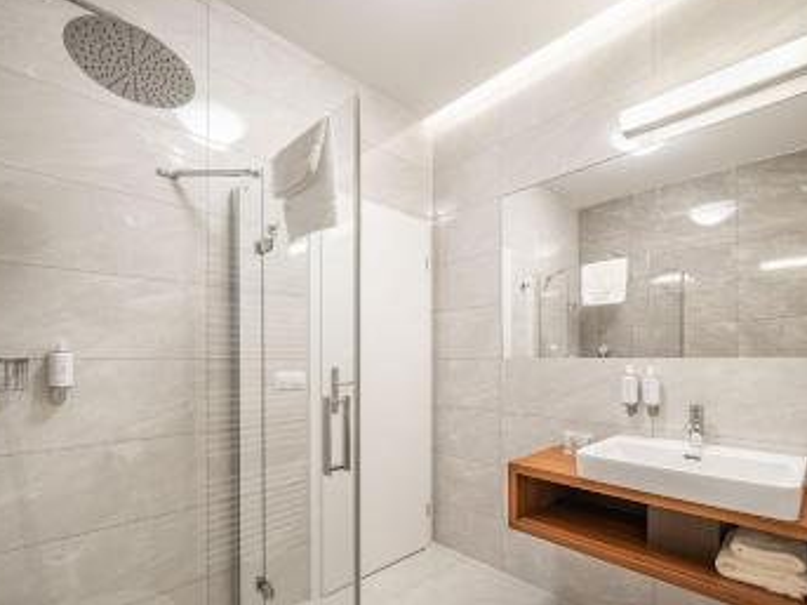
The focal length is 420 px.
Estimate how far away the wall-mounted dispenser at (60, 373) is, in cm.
125.3
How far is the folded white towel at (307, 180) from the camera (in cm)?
127.6
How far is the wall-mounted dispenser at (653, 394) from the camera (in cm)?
168.0
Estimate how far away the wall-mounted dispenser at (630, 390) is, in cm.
172.5
